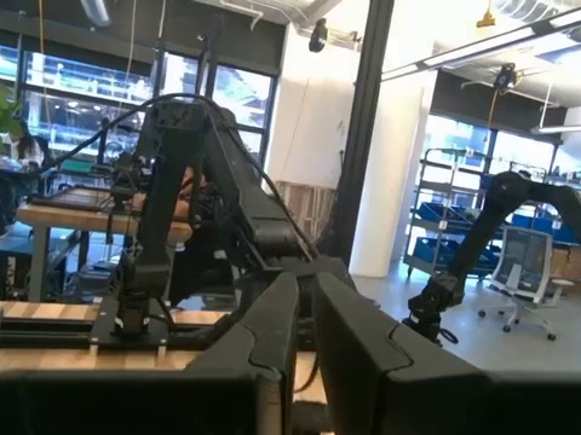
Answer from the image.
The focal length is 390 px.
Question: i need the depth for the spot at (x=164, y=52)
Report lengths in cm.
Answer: About 373.7 cm.

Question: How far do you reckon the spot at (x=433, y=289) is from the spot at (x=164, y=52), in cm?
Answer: Close to 371.1 cm.

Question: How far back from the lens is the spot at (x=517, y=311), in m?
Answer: Estimated at 3.818 m.

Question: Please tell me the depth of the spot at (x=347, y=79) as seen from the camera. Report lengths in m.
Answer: Around 4.428 m.

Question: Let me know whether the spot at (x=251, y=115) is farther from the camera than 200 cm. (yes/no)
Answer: yes

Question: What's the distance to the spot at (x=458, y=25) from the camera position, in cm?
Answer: It's roughly 383.6 cm from the lens.

